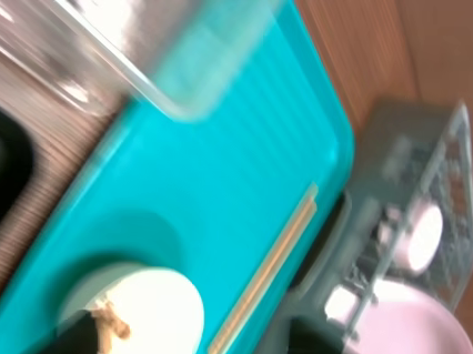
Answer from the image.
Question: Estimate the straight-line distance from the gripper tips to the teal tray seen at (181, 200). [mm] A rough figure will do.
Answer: 221mm.

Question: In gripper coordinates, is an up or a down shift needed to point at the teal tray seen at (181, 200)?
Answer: Down.

